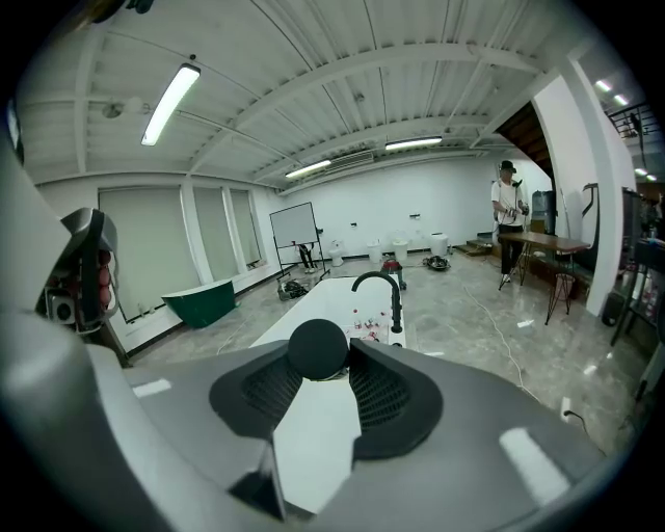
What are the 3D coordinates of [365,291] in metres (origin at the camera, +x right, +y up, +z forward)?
(0.333, -0.267, 1.423)

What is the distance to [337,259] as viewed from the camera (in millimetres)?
4581

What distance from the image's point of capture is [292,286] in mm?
2884

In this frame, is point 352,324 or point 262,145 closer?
point 352,324

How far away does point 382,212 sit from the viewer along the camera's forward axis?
4351 millimetres

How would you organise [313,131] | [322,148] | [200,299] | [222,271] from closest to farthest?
[200,299] < [313,131] < [322,148] < [222,271]

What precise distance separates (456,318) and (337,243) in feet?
12.30

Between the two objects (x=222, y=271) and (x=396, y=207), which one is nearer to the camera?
(x=222, y=271)

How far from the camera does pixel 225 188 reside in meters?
3.25

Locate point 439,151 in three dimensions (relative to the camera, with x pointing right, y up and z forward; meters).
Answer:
(2.904, 2.953, 3.150)

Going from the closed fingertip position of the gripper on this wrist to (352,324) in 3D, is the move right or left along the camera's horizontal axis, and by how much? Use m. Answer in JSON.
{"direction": "right", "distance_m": 0.229}

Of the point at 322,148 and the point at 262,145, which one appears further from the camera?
the point at 322,148

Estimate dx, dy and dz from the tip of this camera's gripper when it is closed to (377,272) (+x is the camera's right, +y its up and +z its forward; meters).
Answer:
(0.214, 0.010, 0.550)

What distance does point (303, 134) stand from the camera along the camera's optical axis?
2.51 meters

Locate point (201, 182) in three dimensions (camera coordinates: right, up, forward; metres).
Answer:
(-2.765, 1.735, 2.625)

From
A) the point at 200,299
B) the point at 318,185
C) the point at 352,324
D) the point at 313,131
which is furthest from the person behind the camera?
the point at 318,185

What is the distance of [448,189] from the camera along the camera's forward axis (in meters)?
3.52

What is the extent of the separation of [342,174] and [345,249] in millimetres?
2300

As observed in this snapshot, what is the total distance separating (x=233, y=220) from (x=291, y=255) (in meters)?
2.08

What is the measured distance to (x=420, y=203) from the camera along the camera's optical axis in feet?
12.85

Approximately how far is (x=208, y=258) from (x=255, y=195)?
88.39 inches

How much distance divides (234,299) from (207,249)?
129.7 centimetres

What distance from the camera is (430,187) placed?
369.6cm

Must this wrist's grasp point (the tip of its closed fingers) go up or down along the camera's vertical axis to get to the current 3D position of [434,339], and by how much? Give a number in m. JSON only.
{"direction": "down", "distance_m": 0.648}

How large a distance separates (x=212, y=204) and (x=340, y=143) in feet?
10.30

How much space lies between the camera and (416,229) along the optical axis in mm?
4143

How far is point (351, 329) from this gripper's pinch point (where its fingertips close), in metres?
1.42
